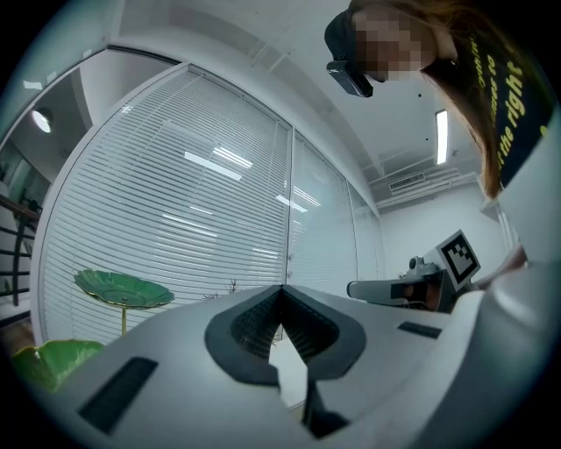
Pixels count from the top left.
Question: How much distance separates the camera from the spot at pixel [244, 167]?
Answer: 715 mm

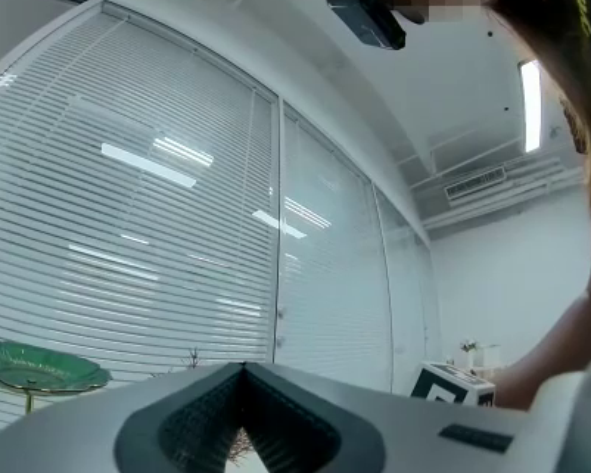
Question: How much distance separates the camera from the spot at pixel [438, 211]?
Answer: 3676 mm

